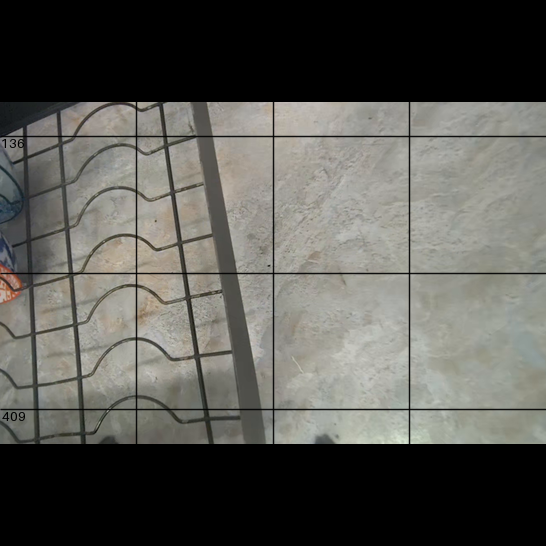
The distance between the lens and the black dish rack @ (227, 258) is 20.3 cm.
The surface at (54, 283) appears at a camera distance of 20.5 cm.
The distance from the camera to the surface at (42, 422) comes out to 18.5 cm.
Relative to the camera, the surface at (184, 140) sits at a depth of 22.4 cm.
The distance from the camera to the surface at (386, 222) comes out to 20.2 cm.
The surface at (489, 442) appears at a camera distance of 17.5 cm.
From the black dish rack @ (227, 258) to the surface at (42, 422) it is 19.0 cm.
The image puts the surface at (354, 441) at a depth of 17.7 cm.
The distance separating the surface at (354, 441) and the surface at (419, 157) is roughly 17.3 cm.
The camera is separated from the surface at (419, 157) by 20.9 cm.
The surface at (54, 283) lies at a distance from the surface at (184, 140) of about 15.6 cm.
